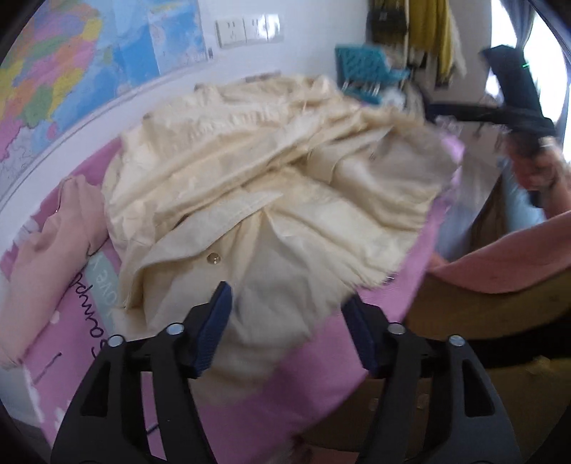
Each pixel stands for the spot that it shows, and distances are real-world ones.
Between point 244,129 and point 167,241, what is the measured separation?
0.560 ft

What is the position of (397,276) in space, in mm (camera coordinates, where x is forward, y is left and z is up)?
(186, -103, -40)

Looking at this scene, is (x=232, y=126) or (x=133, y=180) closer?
(x=133, y=180)

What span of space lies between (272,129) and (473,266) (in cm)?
31.5

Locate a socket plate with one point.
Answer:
[248, 30]

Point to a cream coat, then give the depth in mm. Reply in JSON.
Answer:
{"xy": [271, 200], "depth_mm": 196}

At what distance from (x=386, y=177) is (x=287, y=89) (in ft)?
1.049

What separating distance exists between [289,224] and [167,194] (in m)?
0.129

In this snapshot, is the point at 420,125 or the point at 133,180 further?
the point at 420,125

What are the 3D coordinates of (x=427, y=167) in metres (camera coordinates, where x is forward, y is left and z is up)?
(0.215, -0.167, 0.078)

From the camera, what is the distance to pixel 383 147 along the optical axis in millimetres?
244

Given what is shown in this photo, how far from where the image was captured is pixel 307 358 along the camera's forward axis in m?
0.145

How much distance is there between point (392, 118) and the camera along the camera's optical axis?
259mm

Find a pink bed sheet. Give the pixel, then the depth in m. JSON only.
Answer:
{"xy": [271, 403], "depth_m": 0.123}

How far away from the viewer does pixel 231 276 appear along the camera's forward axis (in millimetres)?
151

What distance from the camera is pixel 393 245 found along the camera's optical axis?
0.189 m

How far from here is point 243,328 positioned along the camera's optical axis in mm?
130

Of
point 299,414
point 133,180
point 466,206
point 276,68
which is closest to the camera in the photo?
point 299,414

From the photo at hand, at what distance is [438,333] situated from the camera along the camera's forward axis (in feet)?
0.597

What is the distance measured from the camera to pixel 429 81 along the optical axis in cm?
75.0
